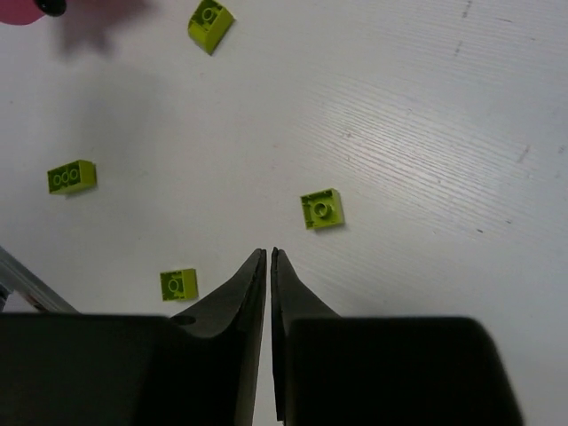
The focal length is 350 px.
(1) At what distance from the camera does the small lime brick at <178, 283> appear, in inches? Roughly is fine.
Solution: 15 inches
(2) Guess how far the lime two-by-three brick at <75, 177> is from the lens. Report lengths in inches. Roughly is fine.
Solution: 17 inches
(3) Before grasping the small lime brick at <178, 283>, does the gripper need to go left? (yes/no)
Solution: yes
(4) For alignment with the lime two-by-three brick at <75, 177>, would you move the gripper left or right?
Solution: left
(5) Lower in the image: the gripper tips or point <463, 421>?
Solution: point <463, 421>
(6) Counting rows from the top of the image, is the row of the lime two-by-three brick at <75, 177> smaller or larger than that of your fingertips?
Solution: smaller
